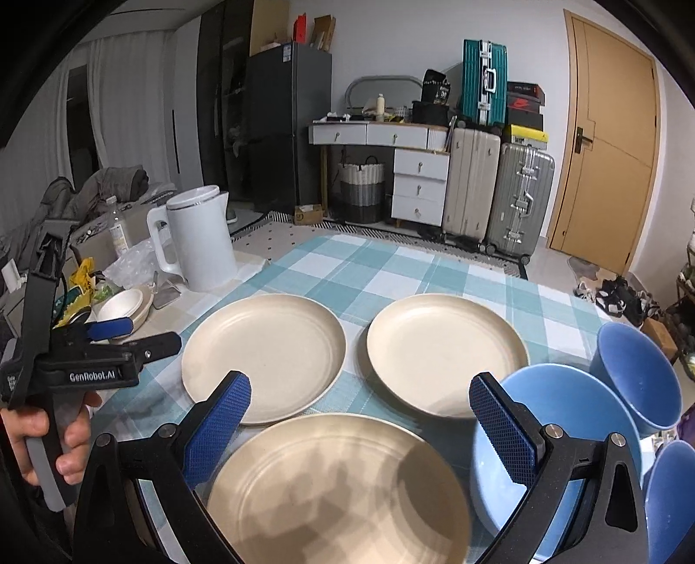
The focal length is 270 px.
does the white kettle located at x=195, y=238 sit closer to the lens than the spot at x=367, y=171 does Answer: yes
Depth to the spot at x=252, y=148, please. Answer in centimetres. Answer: 205.6 cm
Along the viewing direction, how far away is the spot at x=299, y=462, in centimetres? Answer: 21.0 cm
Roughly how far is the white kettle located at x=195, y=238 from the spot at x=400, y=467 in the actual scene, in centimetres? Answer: 62.6 cm
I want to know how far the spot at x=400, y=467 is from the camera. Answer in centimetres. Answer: 21.2 cm
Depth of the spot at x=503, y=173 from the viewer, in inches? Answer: 56.1 in
